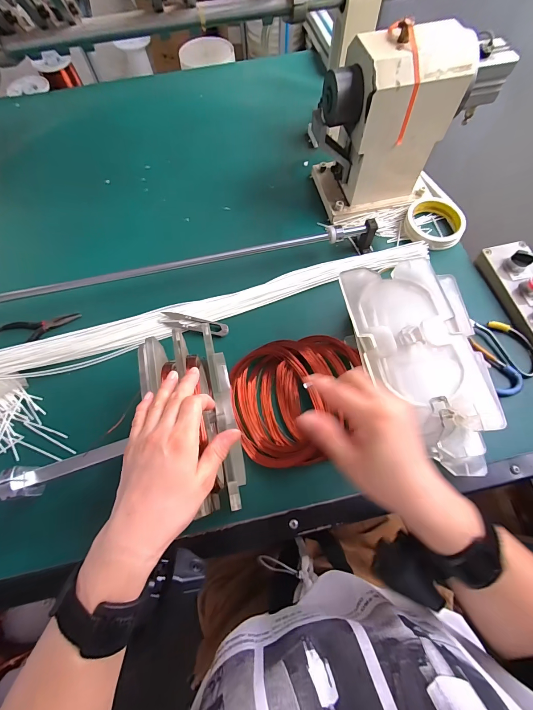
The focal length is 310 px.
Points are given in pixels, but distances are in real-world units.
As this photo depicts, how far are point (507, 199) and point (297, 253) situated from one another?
3.665ft

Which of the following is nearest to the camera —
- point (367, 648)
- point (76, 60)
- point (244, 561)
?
point (367, 648)

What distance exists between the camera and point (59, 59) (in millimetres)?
1897

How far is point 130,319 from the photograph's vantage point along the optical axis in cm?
46.7

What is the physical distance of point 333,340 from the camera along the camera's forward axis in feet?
1.425

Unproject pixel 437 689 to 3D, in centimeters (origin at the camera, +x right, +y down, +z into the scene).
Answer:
(10.1, 19.7, 18.1)

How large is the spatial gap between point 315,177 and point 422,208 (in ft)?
0.655

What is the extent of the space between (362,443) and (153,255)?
1.679ft

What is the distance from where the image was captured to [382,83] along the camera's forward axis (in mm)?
370

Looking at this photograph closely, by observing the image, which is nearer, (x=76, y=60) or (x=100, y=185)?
(x=100, y=185)

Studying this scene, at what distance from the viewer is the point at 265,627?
28.1 cm

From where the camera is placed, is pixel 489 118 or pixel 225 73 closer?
pixel 225 73

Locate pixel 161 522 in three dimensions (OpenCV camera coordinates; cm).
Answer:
(-7.8, 12.4, 22.7)

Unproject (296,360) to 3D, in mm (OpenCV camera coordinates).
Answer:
(38, 7, 391)

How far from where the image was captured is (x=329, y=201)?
21.20 inches

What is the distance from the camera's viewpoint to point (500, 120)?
1.040 meters

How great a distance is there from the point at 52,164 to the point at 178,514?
724mm

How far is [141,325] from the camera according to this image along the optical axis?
464 mm

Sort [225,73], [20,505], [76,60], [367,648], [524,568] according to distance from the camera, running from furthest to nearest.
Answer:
[76,60] → [225,73] → [20,505] → [524,568] → [367,648]

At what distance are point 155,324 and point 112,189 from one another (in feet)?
1.085

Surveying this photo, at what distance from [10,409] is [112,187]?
440 millimetres

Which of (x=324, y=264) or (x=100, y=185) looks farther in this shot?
(x=100, y=185)

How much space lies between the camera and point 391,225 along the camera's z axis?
53.2cm
